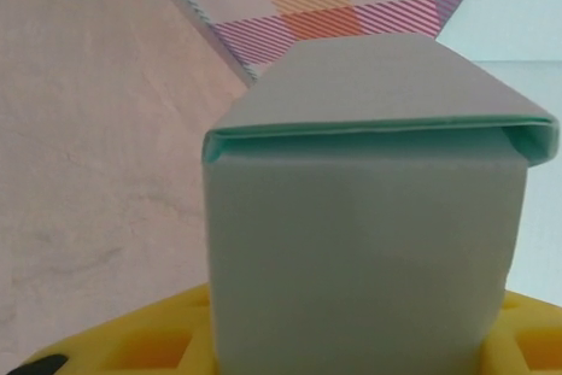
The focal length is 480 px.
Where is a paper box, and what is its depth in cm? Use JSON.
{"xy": [367, 171], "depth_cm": 5.7}
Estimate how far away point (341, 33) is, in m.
0.565
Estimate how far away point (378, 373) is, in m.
0.068
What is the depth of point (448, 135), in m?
0.063
